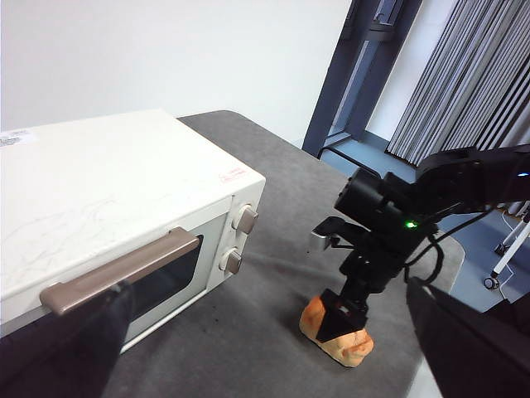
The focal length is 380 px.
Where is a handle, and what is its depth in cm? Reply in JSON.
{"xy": [61, 298], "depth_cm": 27.2}
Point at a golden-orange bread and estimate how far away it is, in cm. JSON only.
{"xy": [349, 348], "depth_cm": 51.0}
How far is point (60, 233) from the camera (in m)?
0.303
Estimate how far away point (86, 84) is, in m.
0.715
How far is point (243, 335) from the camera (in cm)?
52.2
